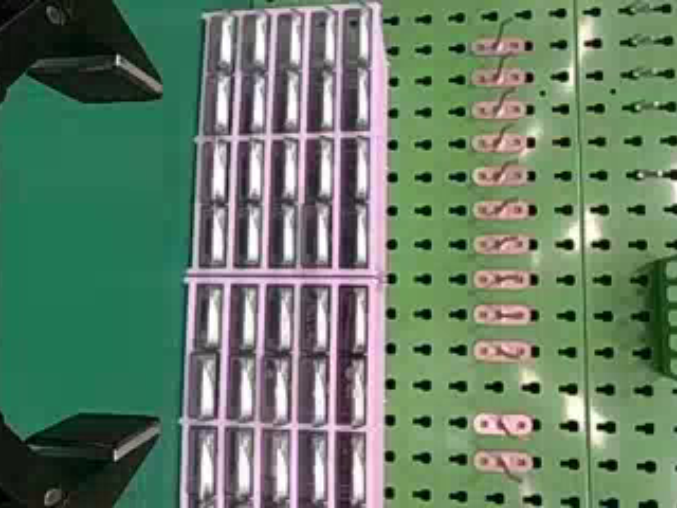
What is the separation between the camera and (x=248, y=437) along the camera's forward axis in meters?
0.51

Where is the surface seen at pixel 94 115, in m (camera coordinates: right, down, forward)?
(-0.205, -0.117, 0.401)

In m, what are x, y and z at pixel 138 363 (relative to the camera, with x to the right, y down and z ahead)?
(-0.193, 0.106, 0.459)

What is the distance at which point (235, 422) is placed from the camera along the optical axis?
0.51 metres

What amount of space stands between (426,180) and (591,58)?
0.980 ft

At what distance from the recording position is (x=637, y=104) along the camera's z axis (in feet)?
2.03

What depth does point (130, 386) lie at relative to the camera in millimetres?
447

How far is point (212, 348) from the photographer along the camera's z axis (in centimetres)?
53.0

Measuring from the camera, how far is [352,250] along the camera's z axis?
0.52 metres

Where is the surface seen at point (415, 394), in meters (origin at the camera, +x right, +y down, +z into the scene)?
(0.109, 0.198, 0.632)

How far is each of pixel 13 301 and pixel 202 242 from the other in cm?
24.1

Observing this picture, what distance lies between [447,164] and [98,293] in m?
0.47

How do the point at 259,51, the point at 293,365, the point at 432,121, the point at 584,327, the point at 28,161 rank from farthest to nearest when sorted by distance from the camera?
the point at 432,121 → the point at 584,327 → the point at 259,51 → the point at 293,365 → the point at 28,161

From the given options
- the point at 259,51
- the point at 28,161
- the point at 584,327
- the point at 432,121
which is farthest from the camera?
the point at 432,121

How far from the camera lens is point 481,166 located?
651 mm

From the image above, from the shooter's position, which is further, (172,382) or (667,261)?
(667,261)

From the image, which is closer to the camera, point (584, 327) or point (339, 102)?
point (339, 102)

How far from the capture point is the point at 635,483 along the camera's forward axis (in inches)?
22.34

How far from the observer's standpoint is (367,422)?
496 millimetres

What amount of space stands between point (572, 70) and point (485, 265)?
31.5 centimetres

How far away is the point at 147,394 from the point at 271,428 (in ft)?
0.44

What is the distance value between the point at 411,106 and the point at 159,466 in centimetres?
56.7

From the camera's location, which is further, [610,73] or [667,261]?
[610,73]
